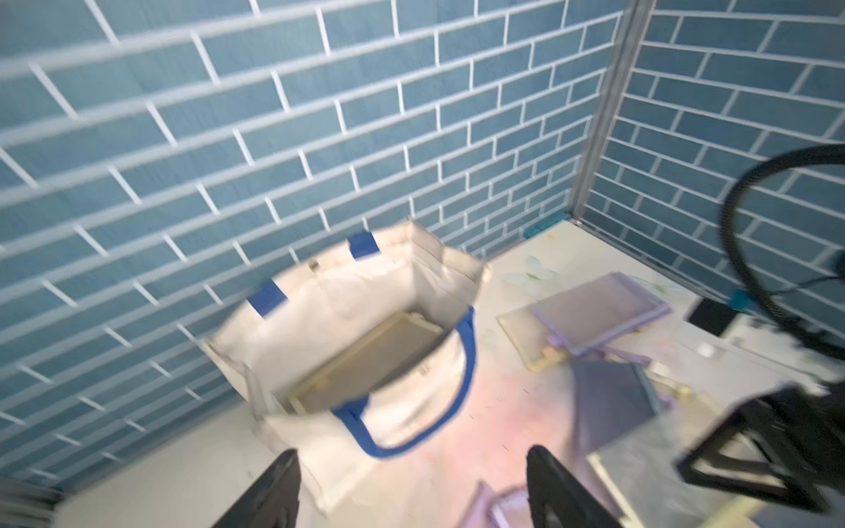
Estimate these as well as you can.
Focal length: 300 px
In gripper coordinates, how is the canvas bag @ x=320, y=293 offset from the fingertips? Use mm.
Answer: Left 138 millimetres, down 127 millimetres, forward 322 millimetres
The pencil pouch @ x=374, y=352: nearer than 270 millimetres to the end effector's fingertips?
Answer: No
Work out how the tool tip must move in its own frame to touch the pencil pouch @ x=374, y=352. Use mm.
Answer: Left 66 millimetres, down 242 millimetres, forward 334 millimetres
